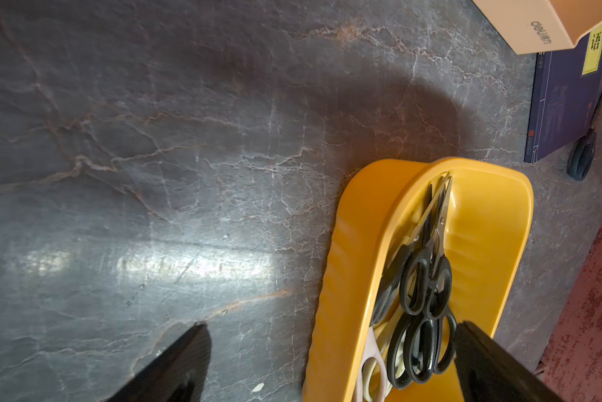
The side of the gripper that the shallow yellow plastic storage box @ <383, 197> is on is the right.
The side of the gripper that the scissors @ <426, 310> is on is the right.
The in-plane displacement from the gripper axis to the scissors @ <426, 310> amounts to 0.080m right and 0.093m down.
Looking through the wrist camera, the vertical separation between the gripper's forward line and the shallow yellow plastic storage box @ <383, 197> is 0.022m up.
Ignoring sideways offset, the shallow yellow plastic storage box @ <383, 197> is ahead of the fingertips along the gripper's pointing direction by 0.062m.
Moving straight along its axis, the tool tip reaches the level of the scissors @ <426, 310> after 0.087m.
